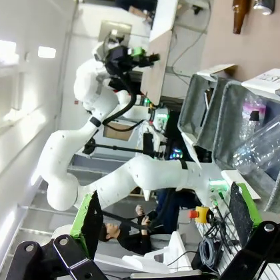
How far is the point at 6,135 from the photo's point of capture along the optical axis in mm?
3115

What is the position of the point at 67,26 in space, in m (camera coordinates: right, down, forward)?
(-1.610, -2.465, 4.760)

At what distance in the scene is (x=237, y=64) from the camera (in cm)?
70.8

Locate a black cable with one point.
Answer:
(133, 98)

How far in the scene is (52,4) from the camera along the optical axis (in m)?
3.612

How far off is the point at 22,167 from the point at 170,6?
139.77 inches

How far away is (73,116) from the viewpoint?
5.721 meters

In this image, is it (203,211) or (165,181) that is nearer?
(165,181)

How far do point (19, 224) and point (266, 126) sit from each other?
452.5cm

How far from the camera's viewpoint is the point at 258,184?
0.497 meters

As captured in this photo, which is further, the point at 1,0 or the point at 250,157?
the point at 1,0

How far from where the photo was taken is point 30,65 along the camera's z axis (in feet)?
11.355

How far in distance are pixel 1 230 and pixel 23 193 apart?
101.4 cm

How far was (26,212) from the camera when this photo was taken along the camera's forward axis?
4.244 m

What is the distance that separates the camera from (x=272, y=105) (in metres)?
0.500

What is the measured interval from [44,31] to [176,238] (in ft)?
12.623

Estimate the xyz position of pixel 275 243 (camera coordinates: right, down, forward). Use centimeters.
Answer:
(5.8, 4.5, 8.7)

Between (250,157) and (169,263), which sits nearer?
(250,157)
